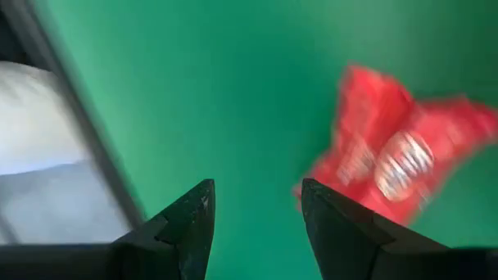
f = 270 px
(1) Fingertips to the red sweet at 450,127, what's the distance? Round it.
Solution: 10 centimetres away.
